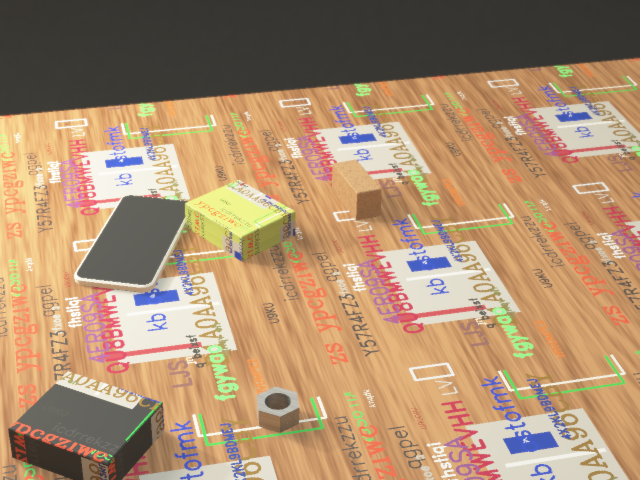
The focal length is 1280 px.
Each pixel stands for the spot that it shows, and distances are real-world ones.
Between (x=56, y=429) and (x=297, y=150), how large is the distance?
529 mm

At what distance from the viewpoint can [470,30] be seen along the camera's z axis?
3637mm

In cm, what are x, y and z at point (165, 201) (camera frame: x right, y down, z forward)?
(-15.5, -3.9, 128.4)

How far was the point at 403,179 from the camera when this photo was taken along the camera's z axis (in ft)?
4.418

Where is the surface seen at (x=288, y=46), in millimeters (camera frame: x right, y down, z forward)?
(-87, -533, 3521)

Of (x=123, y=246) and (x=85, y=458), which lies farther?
(x=123, y=246)

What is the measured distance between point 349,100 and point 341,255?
33.4 centimetres

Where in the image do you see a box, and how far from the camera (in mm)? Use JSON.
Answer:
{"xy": [356, 189], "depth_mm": 1263}

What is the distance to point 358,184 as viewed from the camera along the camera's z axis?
127.2cm

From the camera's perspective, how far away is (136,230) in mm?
1237

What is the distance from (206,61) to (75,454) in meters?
2.574

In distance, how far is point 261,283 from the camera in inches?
46.41

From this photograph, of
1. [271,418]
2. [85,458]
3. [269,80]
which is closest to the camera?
[85,458]

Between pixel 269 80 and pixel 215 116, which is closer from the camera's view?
pixel 215 116

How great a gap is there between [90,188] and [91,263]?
0.154m

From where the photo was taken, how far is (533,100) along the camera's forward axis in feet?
4.958

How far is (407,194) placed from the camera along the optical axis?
1.320m

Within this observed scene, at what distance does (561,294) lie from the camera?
3.845 feet
